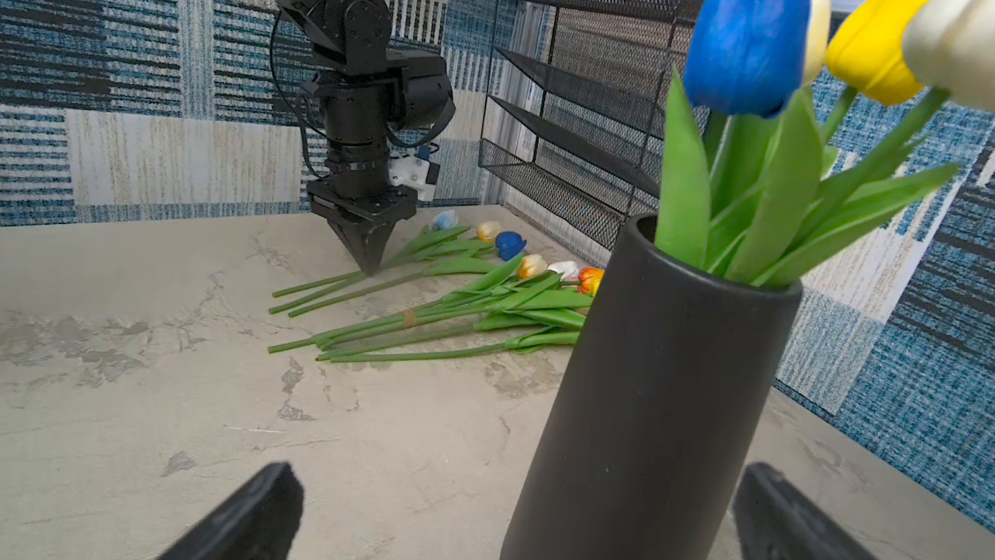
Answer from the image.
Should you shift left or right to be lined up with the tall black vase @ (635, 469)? I'd say right.
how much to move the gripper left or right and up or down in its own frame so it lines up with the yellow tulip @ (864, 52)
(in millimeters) Move the gripper 125 millimeters to the right and 69 millimeters up.
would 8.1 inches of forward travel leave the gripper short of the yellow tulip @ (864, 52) no
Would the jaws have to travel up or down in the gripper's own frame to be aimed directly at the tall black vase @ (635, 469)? The gripper should go down.
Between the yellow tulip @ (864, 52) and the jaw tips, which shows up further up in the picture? The yellow tulip @ (864, 52) is further up in the picture.
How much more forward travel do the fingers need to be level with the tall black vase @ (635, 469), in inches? Looks like 2.4 inches.
